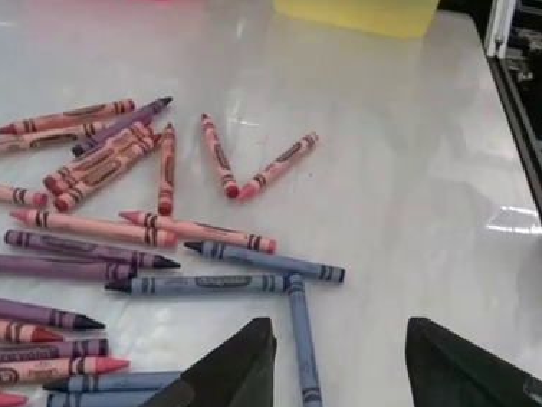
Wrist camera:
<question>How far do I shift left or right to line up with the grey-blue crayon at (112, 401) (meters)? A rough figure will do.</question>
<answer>Looks like 0.09 meters to the left.</answer>
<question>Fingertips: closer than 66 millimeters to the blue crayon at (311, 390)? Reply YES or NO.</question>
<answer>NO.</answer>
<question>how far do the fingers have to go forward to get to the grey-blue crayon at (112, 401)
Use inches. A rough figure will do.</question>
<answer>About 3 inches, forward only.</answer>
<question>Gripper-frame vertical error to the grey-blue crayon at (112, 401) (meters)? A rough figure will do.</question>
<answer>It's 0.07 meters down in the gripper's frame.</answer>
